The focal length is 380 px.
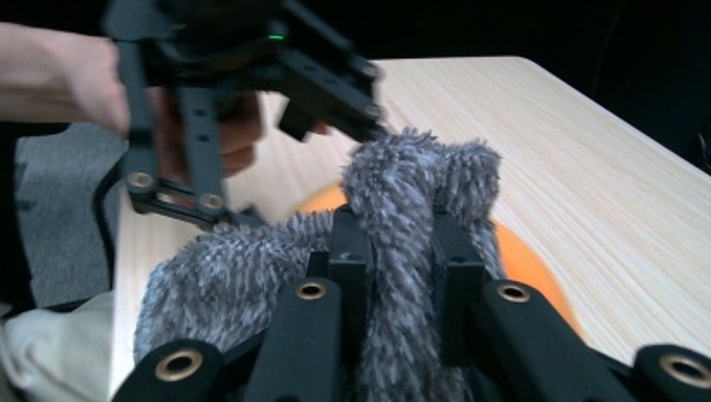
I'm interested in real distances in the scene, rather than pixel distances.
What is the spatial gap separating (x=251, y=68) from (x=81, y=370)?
9.87 inches

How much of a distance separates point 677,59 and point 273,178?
1.470 meters

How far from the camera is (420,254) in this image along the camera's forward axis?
0.265ft

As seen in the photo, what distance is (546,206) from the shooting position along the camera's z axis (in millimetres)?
352

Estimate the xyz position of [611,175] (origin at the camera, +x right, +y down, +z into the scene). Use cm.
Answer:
(27.8, -2.8, 40.7)

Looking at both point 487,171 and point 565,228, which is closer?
point 487,171

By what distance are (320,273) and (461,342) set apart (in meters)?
0.032

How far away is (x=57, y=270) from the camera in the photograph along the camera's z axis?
0.991 meters

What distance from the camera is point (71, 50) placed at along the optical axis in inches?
8.70

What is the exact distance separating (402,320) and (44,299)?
1.191 m

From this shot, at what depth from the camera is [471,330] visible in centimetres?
7.1

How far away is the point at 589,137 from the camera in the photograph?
462mm

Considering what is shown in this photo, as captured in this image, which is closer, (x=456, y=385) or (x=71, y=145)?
(x=456, y=385)

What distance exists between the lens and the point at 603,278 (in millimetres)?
295

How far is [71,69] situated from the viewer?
0.219 metres

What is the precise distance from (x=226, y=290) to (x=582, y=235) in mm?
334

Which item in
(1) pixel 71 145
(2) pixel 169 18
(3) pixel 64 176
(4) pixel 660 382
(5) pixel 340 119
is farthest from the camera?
(1) pixel 71 145

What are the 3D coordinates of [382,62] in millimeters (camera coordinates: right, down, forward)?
(39, -200, 543)

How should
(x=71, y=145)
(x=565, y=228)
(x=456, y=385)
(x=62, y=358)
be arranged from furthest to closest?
(x=71, y=145) → (x=565, y=228) → (x=62, y=358) → (x=456, y=385)

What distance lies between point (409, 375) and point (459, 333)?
13 mm

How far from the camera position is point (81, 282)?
973 millimetres

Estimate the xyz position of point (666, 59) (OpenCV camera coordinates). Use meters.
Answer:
(1.010, -0.459, 1.221)

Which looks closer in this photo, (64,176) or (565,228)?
(565,228)
